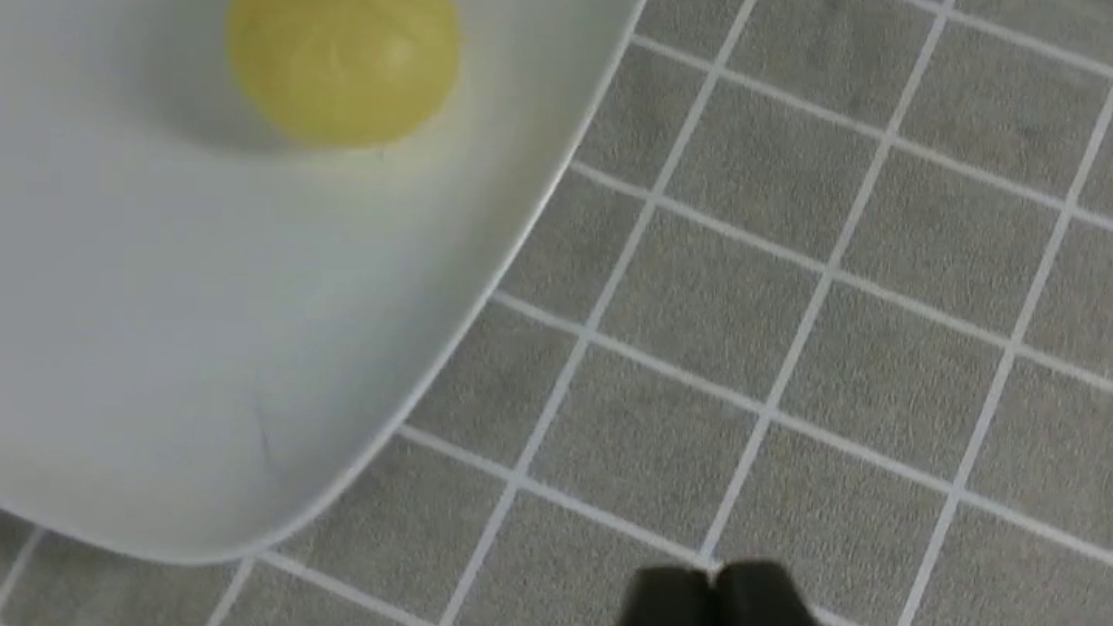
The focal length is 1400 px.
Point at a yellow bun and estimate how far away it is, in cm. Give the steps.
Position in the image: (341, 13)
Edge pixels: (228, 37), (458, 37)
Span in the image = 458 - 228 = 230 px
True span ≈ 5.4 cm
Distance from the camera = focal length × true span / span in the image = 1400 × 5.4 / 230 = 32.9 cm
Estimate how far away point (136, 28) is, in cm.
36.8
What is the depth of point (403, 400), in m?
0.319
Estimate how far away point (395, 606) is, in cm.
32.7
